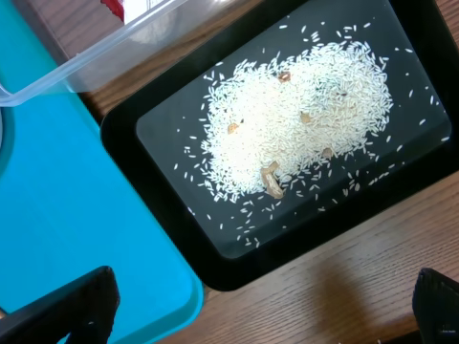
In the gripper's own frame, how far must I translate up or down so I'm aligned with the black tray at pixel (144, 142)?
down 2.7 centimetres
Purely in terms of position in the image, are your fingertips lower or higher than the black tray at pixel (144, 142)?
lower
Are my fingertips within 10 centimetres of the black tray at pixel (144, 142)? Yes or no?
no
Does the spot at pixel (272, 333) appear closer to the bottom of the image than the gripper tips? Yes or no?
yes
